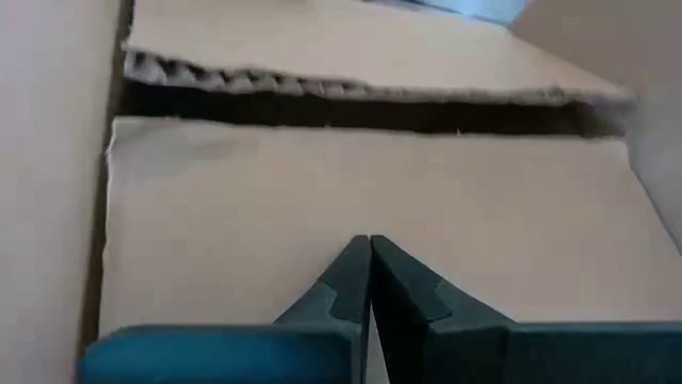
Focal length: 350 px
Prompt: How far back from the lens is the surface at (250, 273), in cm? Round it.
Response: Approx. 12 cm

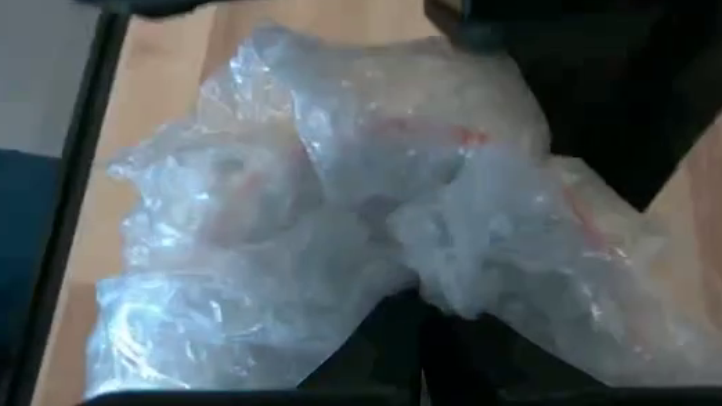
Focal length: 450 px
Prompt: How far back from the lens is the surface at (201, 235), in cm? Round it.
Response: Approx. 10 cm

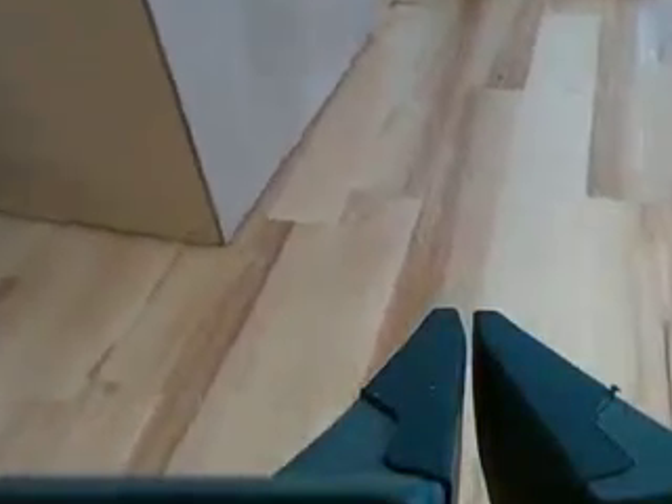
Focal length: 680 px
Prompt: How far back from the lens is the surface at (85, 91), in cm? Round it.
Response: Approx. 34 cm

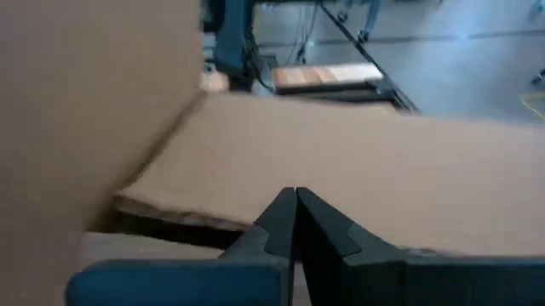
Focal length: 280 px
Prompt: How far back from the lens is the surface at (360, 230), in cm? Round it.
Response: Approx. 7 cm

